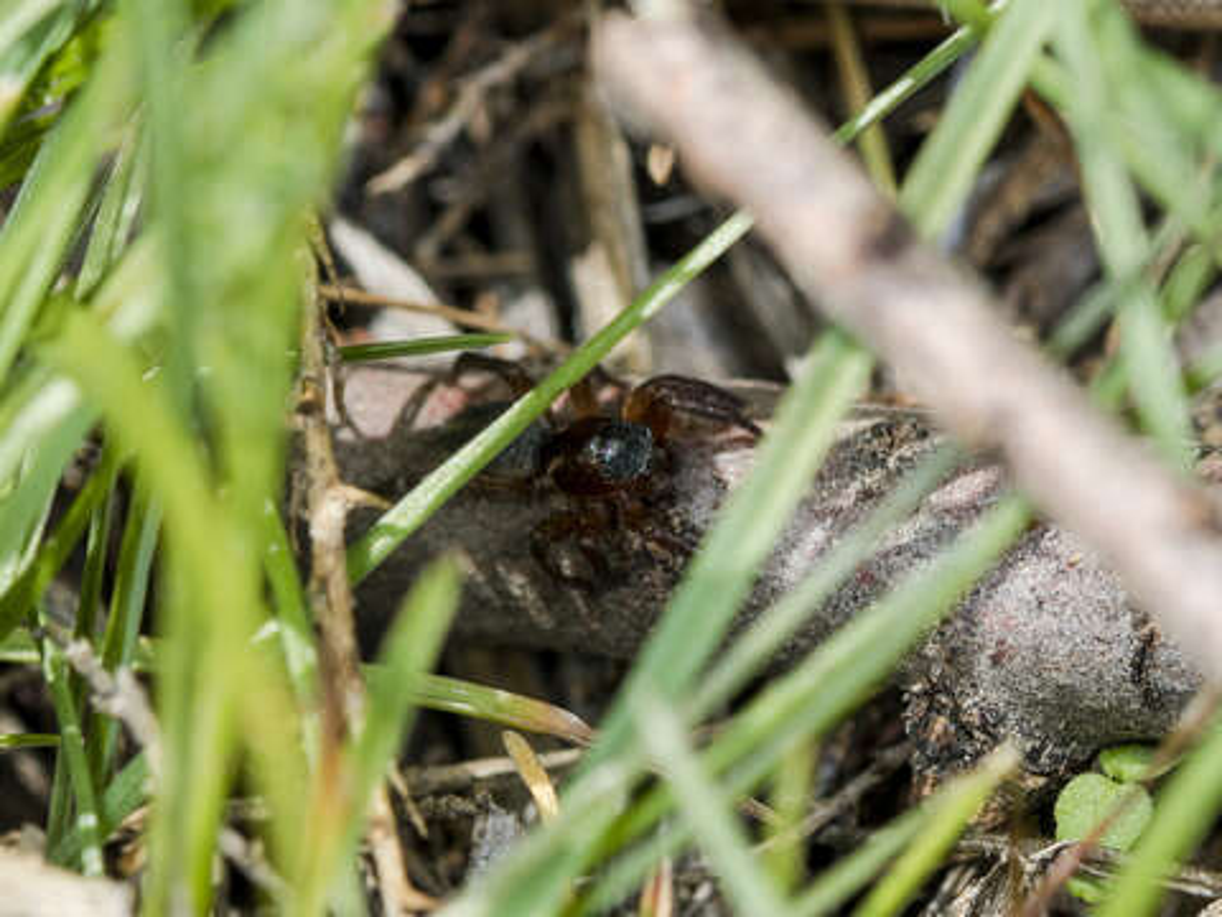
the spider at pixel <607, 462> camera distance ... 11.6 centimetres.
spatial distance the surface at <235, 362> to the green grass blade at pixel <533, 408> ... 2.0 centimetres.
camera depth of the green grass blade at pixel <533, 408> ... 8.4 centimetres.
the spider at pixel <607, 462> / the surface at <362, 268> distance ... 2.1 centimetres.
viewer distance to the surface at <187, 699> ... 6.9 centimetres.
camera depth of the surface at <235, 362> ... 6.6 centimetres.
